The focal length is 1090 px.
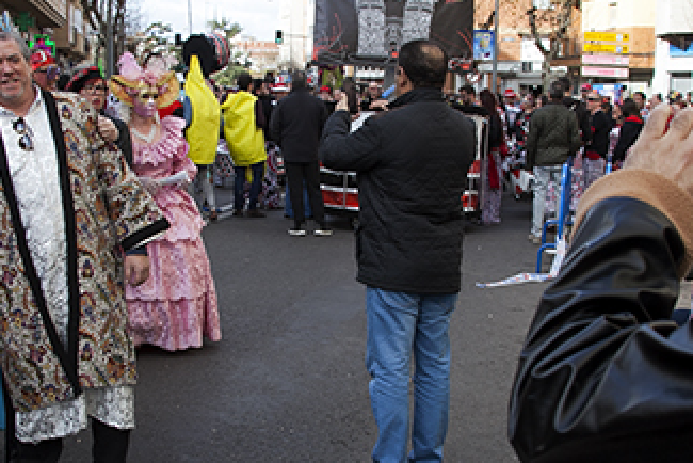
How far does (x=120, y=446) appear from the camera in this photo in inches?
179

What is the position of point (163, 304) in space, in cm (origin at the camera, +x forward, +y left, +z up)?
(753, 127, -50)

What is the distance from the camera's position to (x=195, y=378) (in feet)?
22.8

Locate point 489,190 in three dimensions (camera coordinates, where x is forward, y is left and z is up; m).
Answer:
(16.56, -2.16, 0.61)

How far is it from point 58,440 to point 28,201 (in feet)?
3.35

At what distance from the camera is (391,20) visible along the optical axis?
14.7 m

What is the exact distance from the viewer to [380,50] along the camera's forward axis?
1475 centimetres

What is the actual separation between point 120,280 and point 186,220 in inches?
128

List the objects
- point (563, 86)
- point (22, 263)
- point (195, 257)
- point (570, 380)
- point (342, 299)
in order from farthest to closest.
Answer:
point (563, 86), point (342, 299), point (195, 257), point (22, 263), point (570, 380)

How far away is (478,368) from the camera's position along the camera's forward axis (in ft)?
24.0

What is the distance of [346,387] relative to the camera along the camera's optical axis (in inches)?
265

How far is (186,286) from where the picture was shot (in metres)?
7.55

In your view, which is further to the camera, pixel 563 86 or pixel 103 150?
pixel 563 86

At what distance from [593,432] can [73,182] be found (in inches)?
138

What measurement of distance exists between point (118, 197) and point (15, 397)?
917mm

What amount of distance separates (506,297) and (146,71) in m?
4.09

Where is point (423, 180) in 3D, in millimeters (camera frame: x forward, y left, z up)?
(4979, -349, 233)

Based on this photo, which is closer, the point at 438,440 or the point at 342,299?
the point at 438,440

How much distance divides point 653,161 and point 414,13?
44.7ft

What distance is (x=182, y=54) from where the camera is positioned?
1179 centimetres

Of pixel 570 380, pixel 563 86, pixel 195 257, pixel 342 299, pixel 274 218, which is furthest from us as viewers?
pixel 274 218

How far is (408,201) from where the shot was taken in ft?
16.3

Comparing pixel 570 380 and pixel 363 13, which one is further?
pixel 363 13
